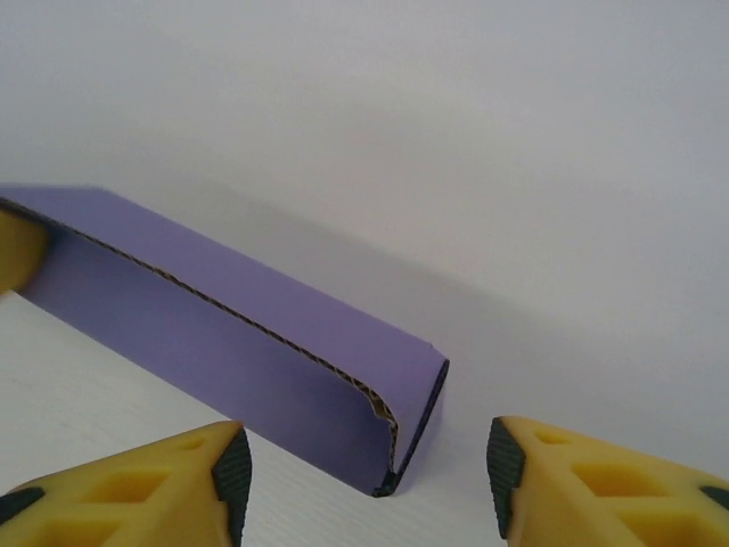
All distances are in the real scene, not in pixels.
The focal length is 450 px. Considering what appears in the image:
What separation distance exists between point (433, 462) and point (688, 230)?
192 millimetres

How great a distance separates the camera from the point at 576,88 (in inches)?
11.99

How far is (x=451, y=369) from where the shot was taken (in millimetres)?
225

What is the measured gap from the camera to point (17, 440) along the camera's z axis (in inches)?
8.94

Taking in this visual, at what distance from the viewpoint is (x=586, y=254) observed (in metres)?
0.248

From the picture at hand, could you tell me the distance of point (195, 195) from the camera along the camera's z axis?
29.4cm

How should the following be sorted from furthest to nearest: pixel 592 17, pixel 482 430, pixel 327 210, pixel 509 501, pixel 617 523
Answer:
pixel 592 17
pixel 327 210
pixel 482 430
pixel 509 501
pixel 617 523

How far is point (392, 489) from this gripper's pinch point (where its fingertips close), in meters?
0.126

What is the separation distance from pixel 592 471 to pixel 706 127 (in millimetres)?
301

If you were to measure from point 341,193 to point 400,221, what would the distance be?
4.4 centimetres

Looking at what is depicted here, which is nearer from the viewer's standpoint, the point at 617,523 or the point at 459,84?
the point at 617,523

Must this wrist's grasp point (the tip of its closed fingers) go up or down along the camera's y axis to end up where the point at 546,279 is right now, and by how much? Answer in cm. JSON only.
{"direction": "up", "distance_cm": 3.2}

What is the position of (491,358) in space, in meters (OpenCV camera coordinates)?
(0.063, 0.044, 0.226)

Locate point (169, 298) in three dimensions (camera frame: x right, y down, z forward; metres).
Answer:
(-0.114, 0.014, 0.255)

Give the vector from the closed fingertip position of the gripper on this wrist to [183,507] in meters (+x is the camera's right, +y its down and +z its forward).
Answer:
(-0.028, -0.001, -0.028)

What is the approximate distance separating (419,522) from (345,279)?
0.416 ft

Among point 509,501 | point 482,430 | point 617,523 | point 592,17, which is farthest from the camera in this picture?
point 592,17

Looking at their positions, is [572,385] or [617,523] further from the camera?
[572,385]

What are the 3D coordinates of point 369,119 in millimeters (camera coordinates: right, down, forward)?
(2, -108, 311)

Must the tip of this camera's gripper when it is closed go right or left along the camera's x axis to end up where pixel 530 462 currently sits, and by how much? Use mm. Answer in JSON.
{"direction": "right", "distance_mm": 27}

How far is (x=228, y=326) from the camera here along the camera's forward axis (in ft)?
0.806

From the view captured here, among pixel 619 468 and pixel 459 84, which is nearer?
pixel 619 468

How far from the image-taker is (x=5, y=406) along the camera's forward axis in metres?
0.236

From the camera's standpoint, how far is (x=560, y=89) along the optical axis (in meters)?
0.306

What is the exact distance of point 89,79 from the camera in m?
0.354

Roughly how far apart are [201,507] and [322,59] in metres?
0.338
